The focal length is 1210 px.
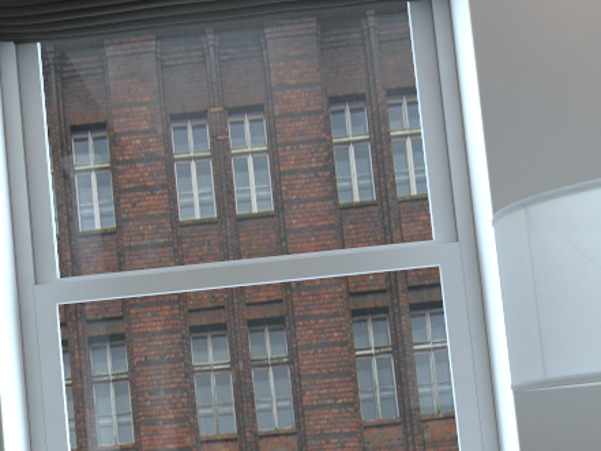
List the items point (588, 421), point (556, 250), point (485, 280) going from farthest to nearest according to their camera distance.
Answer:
point (485, 280), point (588, 421), point (556, 250)

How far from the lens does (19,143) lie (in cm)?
381

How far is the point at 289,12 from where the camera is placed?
388 centimetres

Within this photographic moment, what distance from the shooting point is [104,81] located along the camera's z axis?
12.8 ft

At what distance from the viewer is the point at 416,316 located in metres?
3.73

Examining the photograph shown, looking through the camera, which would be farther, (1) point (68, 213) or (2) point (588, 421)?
(1) point (68, 213)

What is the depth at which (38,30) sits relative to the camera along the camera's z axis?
150 inches

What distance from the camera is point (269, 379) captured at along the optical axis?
12.1ft

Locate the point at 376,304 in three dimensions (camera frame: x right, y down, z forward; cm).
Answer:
(23, 24, 374)

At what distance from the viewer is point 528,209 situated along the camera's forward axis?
2380mm

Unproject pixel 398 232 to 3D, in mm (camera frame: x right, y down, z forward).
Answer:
(305, 23, 3812)

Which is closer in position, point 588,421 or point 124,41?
point 588,421

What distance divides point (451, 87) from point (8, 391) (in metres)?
1.65

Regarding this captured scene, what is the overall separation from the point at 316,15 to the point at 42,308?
127cm

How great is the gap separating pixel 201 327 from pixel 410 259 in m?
0.68

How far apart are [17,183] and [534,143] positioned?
1.58 m

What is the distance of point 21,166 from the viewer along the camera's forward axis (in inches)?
150

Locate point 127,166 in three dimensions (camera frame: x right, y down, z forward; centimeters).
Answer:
(-55, -19, 385)

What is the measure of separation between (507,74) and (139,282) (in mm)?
1260

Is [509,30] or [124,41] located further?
[124,41]

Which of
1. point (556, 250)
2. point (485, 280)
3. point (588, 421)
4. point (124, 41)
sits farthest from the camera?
point (124, 41)

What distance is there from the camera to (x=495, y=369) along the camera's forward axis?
362cm

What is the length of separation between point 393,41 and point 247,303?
0.95 meters
